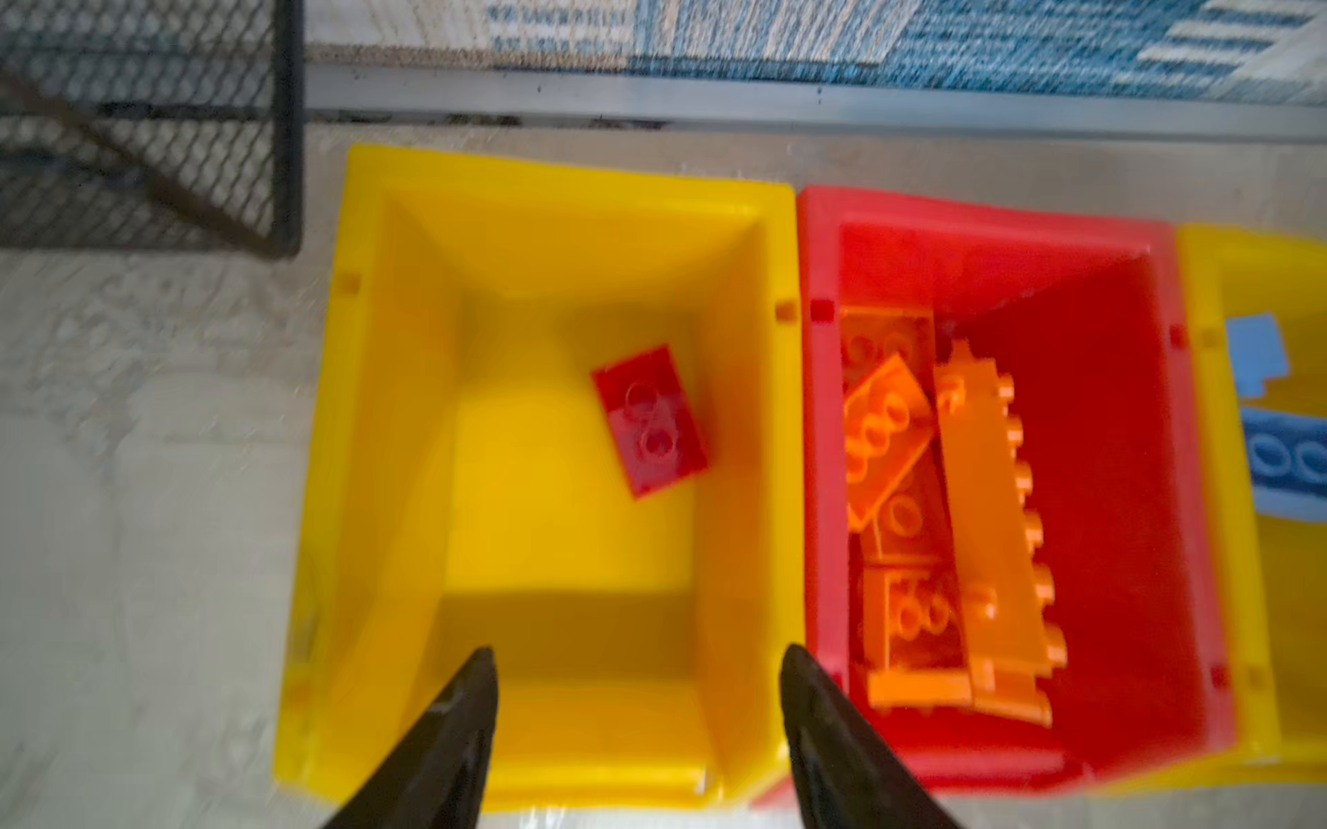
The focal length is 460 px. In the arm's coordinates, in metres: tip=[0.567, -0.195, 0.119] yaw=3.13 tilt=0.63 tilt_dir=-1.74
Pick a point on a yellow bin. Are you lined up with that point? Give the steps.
Yellow bin: pixel (513, 274)
Where the gripper would land if lowered vertically: (606, 575)
Error right in the picture ≈ -0.036 m
Error up in the picture ≈ 0.105 m
Picture right, in the arm's axes = (cos(yaw), sin(yaw)) = (cos(3.13), sin(3.13)) = (-1.000, 0.012)
Picture up, in the arm's axes = (-sin(yaw), cos(yaw)) = (-0.012, -1.000)
Move = error right × picture right + error up × picture up = -0.036 × (-1.000, 0.012) + 0.105 × (-0.012, -1.000) = (0.035, -0.105) m
Target = tip + move = (0.567, -0.195) + (0.035, -0.105) = (0.602, -0.300) m
Length of the move = √(0.035² + (-0.105)²) = 0.111 m
Lined up (within 0.02 m)? 0.111 ≥ 0.02, so no
